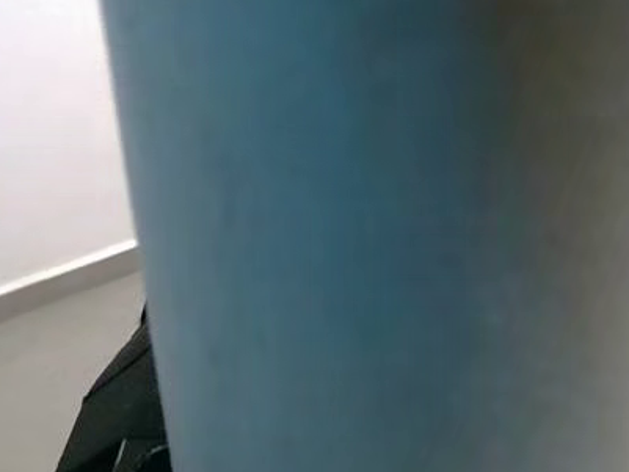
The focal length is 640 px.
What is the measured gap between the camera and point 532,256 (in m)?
0.051

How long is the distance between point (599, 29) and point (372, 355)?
0.030m

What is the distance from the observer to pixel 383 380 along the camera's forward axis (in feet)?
0.175

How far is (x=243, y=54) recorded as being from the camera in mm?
44

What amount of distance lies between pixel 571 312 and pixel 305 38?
0.102 ft

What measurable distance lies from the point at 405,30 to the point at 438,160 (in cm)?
1.0

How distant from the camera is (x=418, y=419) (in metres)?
0.055

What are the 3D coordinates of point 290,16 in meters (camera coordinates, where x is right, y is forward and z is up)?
(-0.002, 0.043, 0.015)

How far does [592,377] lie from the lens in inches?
2.15

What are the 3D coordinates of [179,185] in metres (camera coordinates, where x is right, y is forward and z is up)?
(-0.011, 0.051, 0.004)

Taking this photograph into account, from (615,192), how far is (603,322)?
0.037 ft

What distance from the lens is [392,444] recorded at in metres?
0.056

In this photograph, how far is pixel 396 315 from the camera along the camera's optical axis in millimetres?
51

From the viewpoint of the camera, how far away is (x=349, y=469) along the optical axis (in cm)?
5.8

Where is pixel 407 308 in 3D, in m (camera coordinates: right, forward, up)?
(0.007, 0.051, -0.006)

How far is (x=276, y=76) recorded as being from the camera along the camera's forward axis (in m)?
0.044

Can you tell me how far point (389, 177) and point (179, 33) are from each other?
0.063 ft
